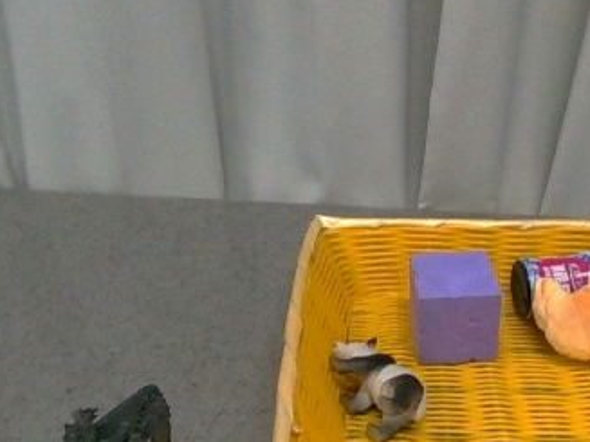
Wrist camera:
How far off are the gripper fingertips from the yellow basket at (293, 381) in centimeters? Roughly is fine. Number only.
32
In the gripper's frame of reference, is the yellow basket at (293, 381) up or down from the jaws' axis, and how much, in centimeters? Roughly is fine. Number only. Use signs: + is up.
-19
